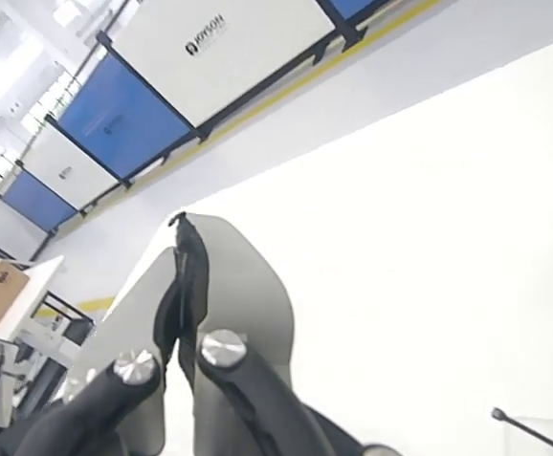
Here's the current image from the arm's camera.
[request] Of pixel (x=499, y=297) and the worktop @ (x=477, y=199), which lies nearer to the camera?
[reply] pixel (x=499, y=297)
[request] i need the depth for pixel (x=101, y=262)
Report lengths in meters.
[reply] 3.206
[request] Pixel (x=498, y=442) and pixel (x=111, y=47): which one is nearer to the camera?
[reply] pixel (x=498, y=442)
